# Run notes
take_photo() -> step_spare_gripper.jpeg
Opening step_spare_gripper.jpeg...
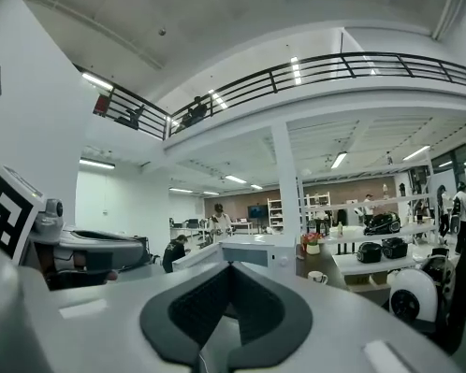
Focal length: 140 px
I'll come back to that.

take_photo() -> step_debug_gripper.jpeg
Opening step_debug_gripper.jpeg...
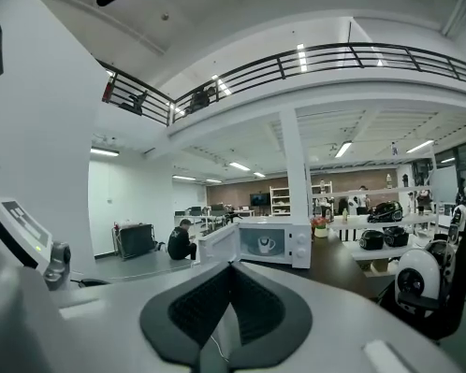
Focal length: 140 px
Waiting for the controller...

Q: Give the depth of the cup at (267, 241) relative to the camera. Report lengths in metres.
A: It's roughly 0.78 metres from the lens.
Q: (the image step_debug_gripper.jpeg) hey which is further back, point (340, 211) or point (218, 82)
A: point (340, 211)
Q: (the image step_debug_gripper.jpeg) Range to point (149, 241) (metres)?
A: The depth is 2.88 metres.
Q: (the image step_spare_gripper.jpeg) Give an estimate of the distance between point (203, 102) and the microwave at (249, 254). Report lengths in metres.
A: Just about 3.15 metres.
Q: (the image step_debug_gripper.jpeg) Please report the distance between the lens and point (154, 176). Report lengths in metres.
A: Depth: 3.75 metres.
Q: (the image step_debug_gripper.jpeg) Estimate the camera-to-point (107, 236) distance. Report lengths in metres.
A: It's 2.42 metres away.
